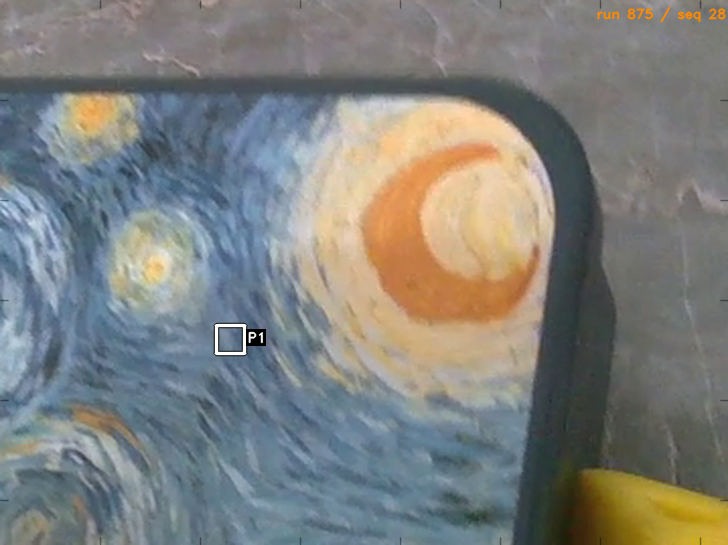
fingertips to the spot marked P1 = 2 centimeters
